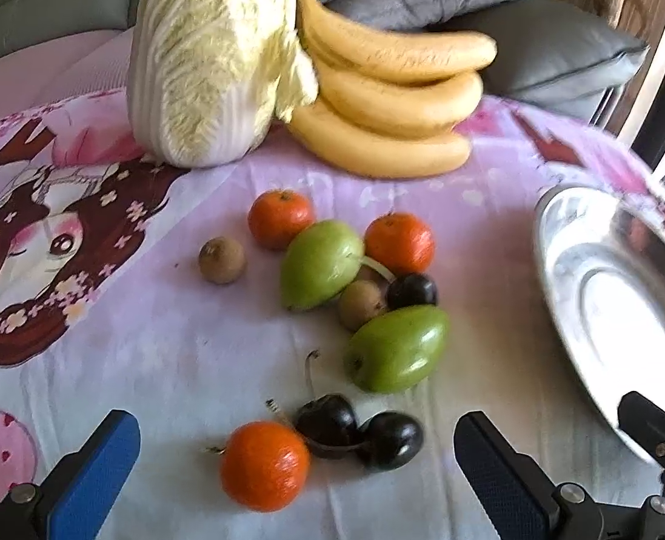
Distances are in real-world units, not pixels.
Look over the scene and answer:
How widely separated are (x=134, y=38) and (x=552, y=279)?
32.0cm

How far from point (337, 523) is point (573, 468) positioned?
0.13 metres

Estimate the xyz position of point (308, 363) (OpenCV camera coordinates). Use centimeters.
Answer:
(-1.2, 4.6, 17.7)

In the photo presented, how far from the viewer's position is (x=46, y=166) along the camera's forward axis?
0.26 meters

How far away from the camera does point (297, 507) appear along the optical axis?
0.13 meters

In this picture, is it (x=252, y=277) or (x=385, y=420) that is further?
(x=252, y=277)

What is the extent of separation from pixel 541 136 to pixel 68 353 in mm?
501

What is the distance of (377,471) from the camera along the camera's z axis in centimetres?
14.6

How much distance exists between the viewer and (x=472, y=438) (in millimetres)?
94

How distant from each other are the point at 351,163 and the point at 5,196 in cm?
29.6

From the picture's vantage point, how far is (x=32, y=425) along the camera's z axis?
0.433ft

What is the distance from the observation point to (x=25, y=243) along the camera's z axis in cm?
20.3

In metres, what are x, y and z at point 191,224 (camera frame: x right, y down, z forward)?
(-0.090, -0.031, 0.226)

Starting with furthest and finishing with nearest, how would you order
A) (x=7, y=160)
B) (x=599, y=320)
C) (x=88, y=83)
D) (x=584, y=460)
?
(x=88, y=83)
(x=7, y=160)
(x=599, y=320)
(x=584, y=460)

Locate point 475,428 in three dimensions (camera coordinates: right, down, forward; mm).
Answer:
(42, 44, 94)

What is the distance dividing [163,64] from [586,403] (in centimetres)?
32.2

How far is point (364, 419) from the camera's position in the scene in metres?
0.16

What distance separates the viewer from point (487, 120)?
14.96 inches

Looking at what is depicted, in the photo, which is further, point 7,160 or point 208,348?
point 7,160

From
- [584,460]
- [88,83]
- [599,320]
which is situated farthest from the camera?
[88,83]

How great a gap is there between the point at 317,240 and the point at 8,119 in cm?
49.7

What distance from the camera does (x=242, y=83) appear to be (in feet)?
0.67
